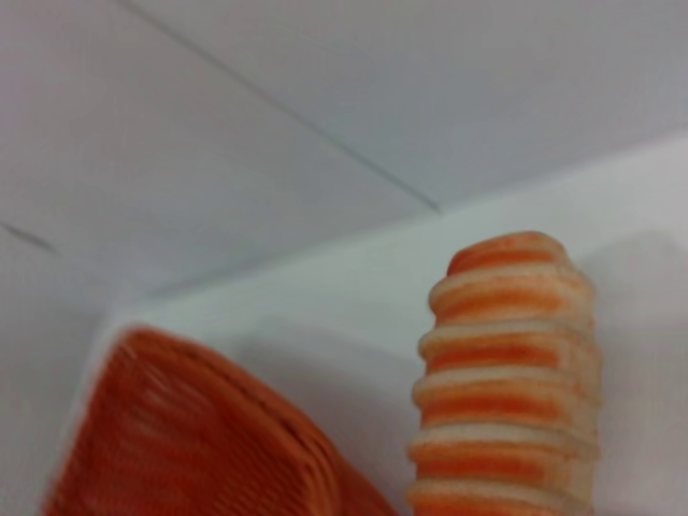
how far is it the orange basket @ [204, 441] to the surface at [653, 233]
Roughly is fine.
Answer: 326 mm
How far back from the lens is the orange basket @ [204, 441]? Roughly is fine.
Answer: 461 mm
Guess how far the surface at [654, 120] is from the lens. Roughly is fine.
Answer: 282 mm
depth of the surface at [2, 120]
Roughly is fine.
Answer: 400 mm
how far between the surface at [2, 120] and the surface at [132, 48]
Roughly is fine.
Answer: 142 mm
